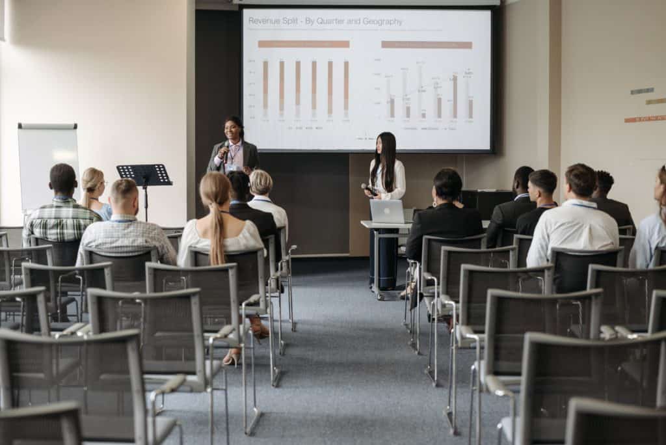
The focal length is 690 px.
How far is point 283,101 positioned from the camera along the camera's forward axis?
8516 millimetres

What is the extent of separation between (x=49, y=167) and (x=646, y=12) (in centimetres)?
632

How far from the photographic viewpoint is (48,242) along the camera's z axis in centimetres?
436

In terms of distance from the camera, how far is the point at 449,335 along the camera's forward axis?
536cm

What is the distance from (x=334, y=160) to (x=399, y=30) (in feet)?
6.44

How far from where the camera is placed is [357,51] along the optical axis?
8539 millimetres

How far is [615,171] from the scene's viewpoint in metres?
6.91

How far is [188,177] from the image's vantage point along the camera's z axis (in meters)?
8.09

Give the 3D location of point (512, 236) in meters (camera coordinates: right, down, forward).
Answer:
(1.26, 0.10, 4.83)

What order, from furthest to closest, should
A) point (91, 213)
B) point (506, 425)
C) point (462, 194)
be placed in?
point (462, 194), point (91, 213), point (506, 425)

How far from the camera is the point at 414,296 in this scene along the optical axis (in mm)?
5312

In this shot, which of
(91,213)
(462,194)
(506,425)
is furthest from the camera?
(462,194)

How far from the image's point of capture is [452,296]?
377cm

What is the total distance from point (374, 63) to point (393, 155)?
2002 mm

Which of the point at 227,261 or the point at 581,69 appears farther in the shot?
the point at 581,69

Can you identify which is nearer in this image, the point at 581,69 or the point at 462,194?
the point at 581,69

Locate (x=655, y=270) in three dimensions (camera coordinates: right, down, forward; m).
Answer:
(1.38, 0.21, 2.94)

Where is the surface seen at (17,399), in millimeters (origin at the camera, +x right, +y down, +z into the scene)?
(-882, 495, 1921)

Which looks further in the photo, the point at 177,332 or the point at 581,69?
the point at 581,69

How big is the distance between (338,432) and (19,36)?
6331 millimetres

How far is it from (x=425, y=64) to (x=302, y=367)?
5.19m

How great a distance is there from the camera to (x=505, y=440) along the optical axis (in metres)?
3.29

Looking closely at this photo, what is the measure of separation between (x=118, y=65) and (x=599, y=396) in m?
7.00
